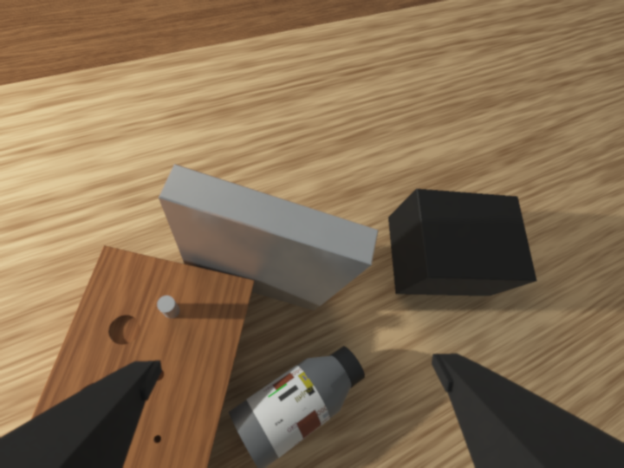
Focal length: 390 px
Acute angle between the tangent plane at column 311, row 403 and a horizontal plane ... 8 deg
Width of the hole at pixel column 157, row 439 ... 0.5 cm
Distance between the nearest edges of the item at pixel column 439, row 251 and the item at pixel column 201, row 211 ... 7.4 cm
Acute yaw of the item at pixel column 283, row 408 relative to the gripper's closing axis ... 32 deg
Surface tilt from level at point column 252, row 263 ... 90 deg
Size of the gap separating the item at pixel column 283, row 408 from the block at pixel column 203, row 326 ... 0.5 cm
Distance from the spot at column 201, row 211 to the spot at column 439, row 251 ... 20.3 cm
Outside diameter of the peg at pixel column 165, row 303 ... 1.1 cm
